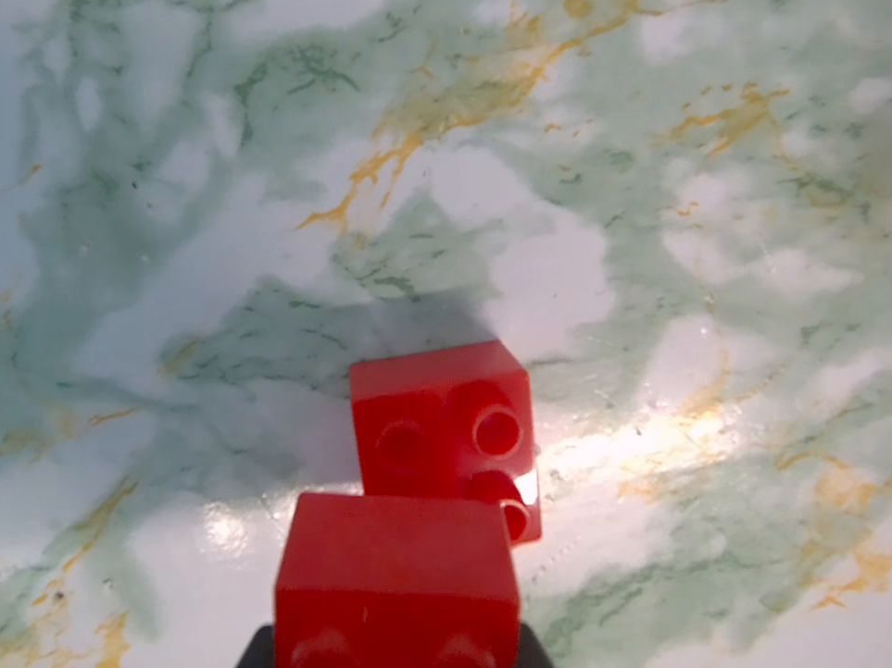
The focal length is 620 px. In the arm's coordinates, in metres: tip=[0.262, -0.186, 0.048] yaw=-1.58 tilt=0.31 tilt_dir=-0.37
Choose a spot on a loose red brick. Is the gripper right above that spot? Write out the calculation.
Loose red brick: at (437, 416)
Where the gripper would land: (380, 658)
Error right in the picture ≈ 0.012 m
Error up in the picture ≈ 0.029 m
Picture right, in the arm's axes = (cos(yaw), sin(yaw)) = (cos(-1.58), sin(-1.58)) = (-0.009, -1.000)
Picture up, in the arm's axes = (-sin(yaw), cos(yaw)) = (1.000, -0.009)
Move = error right * picture right + error up * picture up = 0.012 * (-0.009, -1.000) + 0.029 * (1.000, -0.009) = (0.029, -0.012) m
Goal = tip + move = (0.262, -0.186) + (0.029, -0.012) = (0.291, -0.198) m
Length of the move = sqrt(0.029^2 + (-0.012)^2) = 0.031 m
Lined up (within 0.02 m)? 0.031 >= 0.02, so no
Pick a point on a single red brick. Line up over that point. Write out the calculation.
Single red brick: at (391, 581)
Where the gripper would land: (380, 658)
Error right in the picture ≈ 0.000 m
Error up in the picture ≈ 0.018 m
Picture right, in the arm's axes = (cos(yaw), sin(yaw)) = (cos(-1.58), sin(-1.58)) = (-0.009, -1.000)
Picture up, in the arm's axes = (-sin(yaw), cos(yaw)) = (1.000, -0.009)
Move = error right * picture right + error up * picture up = 0.000 * (-0.009, -1.000) + 0.018 * (1.000, -0.009) = (0.018, 0.000) m
Goal = tip + move = (0.262, -0.186) + (0.018, 0.000) = (0.280, -0.186) m
Length of the move = sqrt(0.018^2 + 0.000^2) = 0.018 m
Lined up before the move (within 0.02 m)? 0.018 < 0.02, so yes
